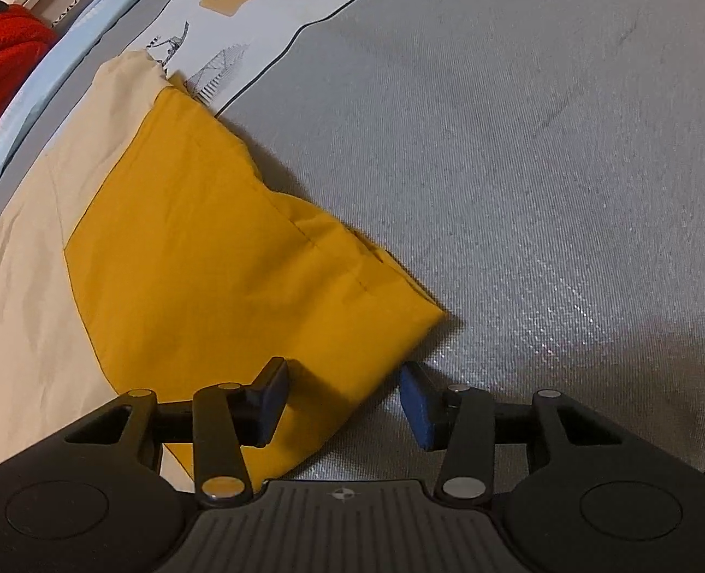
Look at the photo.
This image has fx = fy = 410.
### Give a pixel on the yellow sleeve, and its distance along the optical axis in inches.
column 218, row 267, 7 inches

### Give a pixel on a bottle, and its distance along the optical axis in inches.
Bottle not found

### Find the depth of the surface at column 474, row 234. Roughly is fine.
7 inches

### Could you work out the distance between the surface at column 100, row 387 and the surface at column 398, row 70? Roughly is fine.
10 inches

